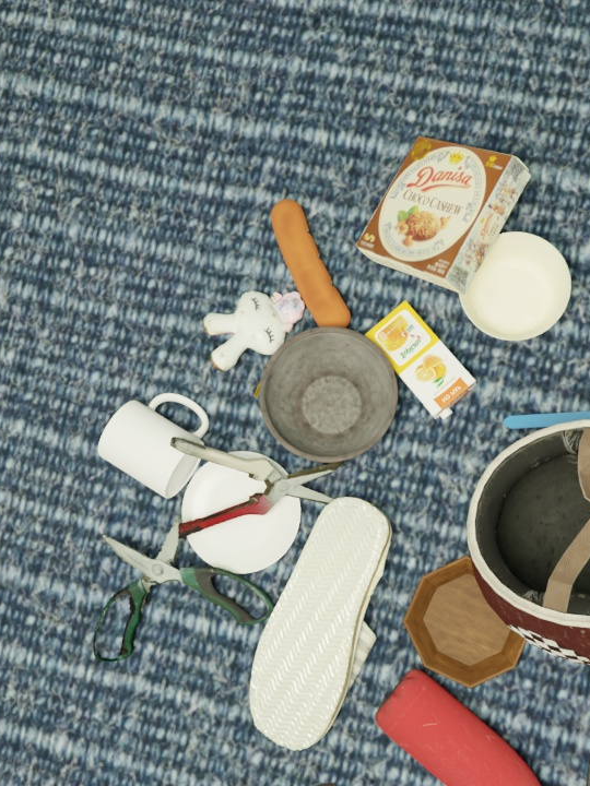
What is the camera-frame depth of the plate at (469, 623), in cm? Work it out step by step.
Edge pixels: (425, 575), (492, 678)
Physical size across the line of sight: about 12.9 cm
Apparent size = sqrt((492 - 425)^2 + (678 - 575)^2) = 123 px
Focal length: about 1000 px
Depth = focal length * physical size / apparent size = 1000 * 12.9 / 123 = 104.9 cm
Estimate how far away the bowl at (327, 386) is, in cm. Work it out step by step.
Edge pixels: (257, 394), (399, 394)
Physical size across the line of sight: about 15.3 cm
Apparent size = 399 - 257 = 142 px
Depth = focal length * physical size / apparent size = 1000 * 15.3 / 142 = 107.7 cm
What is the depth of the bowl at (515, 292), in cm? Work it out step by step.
Edge pixels: (547, 240), (488, 335)
Physical size across the line of sight: about 11.9 cm
Apparent size = sqrt((547 - 488)^2 + (335 - 240)^2) = 112 px
Depth = focal length * physical size / apparent size = 1000 * 11.9 / 112 = 106.2 cm
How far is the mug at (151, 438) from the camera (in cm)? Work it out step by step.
Edge pixels: (113, 413), (197, 467)
Physical size across the line of sight: about 11.1 cm
Apparent size = sqrt((197 - 113)^2 + (467 - 413)^2) = 100 px
Depth = focal length * physical size / apparent size = 1000 * 11.1 / 100 = 111.0 cm
